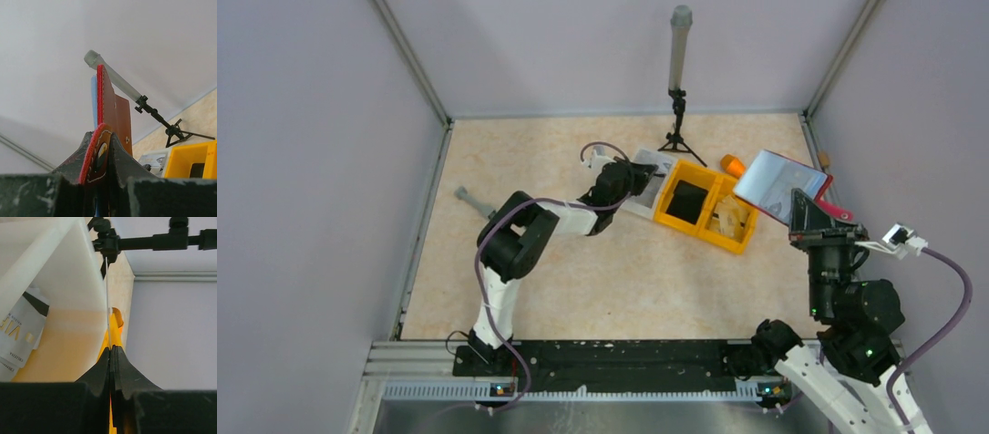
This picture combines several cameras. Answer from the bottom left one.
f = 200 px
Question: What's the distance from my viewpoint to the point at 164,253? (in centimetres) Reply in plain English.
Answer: The point at 164,253 sits 55.9 centimetres from the camera.

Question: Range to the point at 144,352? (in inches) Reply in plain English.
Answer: The distance between the lens and the point at 144,352 is 26.0 inches.

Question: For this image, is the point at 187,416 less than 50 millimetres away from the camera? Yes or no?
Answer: yes

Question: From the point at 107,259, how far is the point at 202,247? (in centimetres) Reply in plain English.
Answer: Measured point to point, the point at 107,259 and the point at 202,247 are 11.2 centimetres apart.

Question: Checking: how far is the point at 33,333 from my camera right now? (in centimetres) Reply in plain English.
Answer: The camera is separated from the point at 33,333 by 19.7 centimetres.

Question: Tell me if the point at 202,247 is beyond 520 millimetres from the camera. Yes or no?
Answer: no

